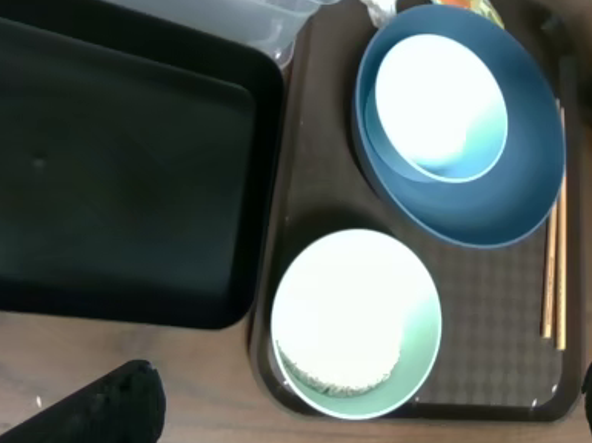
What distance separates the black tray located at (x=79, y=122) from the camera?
Approximately 31.3 cm.
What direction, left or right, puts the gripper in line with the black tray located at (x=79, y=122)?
Left.
